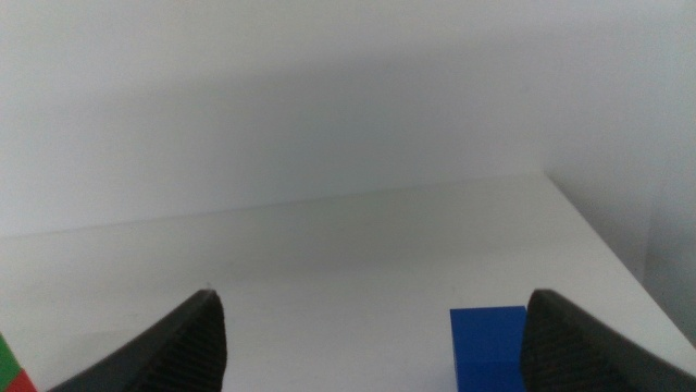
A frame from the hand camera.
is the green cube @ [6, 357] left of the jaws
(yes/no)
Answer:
Yes.
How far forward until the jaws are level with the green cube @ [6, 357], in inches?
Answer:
7 in from the fingertips.
